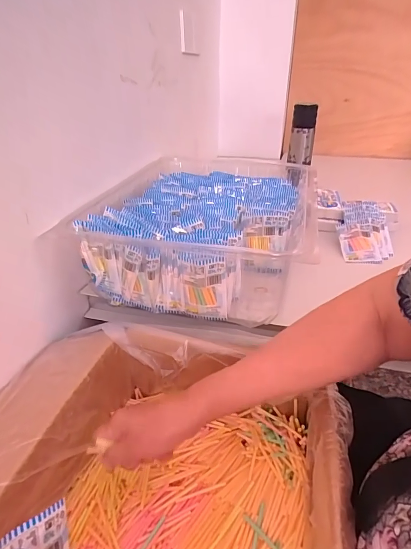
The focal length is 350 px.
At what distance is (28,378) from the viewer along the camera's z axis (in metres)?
0.423

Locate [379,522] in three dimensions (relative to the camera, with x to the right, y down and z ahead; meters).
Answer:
(0.139, 0.198, 0.276)

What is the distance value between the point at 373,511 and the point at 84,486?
12.13 inches

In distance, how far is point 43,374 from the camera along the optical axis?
0.419 m

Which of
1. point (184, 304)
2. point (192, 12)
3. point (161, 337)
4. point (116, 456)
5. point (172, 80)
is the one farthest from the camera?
point (172, 80)

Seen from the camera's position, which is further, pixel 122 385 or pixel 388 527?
pixel 122 385

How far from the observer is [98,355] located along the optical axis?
416 millimetres

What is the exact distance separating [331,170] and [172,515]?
137.3 centimetres

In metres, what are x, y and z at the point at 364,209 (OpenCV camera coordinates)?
(0.336, -0.137, 0.728)

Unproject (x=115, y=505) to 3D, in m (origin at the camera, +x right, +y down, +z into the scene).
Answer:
(-0.102, 0.264, 0.396)

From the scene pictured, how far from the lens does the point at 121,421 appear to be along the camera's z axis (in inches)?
13.97

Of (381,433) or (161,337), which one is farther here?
(381,433)

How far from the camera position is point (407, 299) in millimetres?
281

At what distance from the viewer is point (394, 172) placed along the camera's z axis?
139.0 cm

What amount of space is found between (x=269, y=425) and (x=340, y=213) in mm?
505

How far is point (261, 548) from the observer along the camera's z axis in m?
0.342

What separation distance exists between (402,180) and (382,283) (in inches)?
50.88

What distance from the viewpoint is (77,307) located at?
0.588 metres

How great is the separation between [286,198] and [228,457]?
45.5cm

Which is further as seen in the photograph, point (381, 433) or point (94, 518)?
point (381, 433)

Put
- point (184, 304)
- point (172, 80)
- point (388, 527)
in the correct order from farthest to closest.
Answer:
point (172, 80) → point (184, 304) → point (388, 527)

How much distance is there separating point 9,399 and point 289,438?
328 millimetres

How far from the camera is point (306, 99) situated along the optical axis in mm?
1352
